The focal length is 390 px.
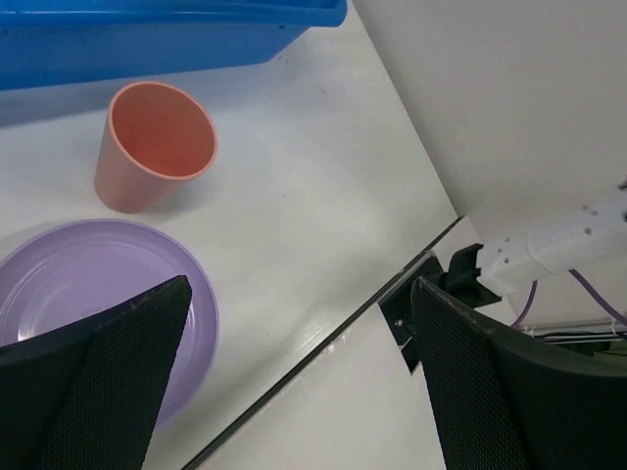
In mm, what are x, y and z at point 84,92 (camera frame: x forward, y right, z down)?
(399, -240, -153)

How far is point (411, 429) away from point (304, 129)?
480 millimetres

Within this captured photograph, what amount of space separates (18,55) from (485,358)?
1.293ft

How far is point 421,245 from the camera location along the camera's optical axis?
717mm

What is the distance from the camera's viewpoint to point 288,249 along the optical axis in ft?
1.693

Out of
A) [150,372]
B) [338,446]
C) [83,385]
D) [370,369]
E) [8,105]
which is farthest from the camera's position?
[370,369]

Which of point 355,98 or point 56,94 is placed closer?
point 56,94

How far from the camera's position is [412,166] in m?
0.773

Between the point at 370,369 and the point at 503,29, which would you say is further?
the point at 503,29

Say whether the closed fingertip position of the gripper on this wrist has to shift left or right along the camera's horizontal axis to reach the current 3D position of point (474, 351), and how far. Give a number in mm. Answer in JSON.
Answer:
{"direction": "right", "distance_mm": 43}

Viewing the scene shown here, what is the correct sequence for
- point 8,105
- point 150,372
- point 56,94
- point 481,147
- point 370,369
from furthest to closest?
point 481,147 → point 370,369 → point 56,94 → point 8,105 → point 150,372

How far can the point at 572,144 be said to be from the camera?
0.673 m

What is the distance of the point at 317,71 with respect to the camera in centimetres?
65.8

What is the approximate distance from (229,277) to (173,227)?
0.085 meters

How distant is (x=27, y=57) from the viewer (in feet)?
1.025

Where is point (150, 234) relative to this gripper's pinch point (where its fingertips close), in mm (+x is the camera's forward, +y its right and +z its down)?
(243, -161, -21)

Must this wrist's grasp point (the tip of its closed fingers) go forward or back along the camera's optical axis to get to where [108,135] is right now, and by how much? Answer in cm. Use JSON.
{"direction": "forward", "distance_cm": 13.9}

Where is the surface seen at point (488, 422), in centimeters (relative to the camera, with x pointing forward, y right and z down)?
(8.1, 3.7, 3.9)

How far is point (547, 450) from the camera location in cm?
6.4

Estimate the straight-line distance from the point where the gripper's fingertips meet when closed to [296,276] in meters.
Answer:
0.364

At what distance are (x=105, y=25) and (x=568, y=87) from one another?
696 mm

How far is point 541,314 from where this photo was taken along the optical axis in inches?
32.62

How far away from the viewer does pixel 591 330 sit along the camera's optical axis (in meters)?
0.754

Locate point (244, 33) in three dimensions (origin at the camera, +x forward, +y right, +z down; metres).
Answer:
(0.443, -0.080, -0.237)

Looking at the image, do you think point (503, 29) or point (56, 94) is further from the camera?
point (503, 29)

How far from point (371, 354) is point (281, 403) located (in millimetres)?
166

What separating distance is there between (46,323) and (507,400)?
370 millimetres
